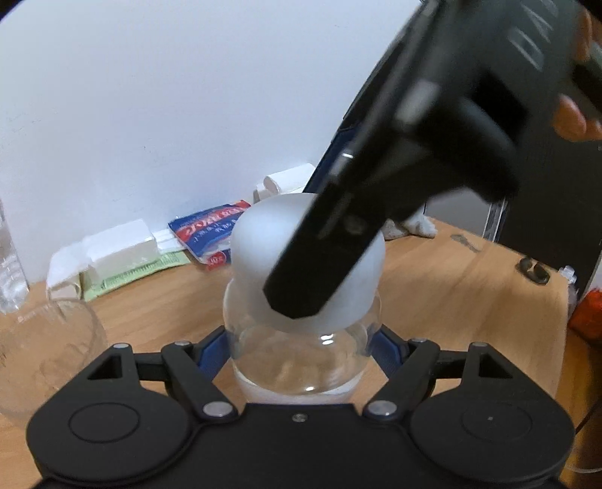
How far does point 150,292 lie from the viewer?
26.9 cm

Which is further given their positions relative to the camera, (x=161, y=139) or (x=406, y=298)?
(x=161, y=139)

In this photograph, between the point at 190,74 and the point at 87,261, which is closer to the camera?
the point at 87,261

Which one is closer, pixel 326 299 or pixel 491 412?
pixel 491 412

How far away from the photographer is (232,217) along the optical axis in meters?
0.363

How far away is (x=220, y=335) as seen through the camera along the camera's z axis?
122 mm

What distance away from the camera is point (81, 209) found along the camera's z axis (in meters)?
0.292

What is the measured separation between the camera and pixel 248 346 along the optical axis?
106mm

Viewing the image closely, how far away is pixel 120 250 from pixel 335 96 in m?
0.483

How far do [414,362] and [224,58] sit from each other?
45.3 cm

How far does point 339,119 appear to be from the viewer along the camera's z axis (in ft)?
1.774

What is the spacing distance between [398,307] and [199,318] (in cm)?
18.5

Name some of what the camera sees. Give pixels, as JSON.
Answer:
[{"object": "clear bottle", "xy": [301, 357]}]

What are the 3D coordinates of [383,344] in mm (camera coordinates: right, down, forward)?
(35, 38, 115)

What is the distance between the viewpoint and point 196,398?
61mm

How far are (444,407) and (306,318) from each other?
0.176ft

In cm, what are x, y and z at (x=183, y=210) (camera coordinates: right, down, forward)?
(-18.7, -7.1, 40.3)

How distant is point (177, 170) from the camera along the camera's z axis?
37.3cm
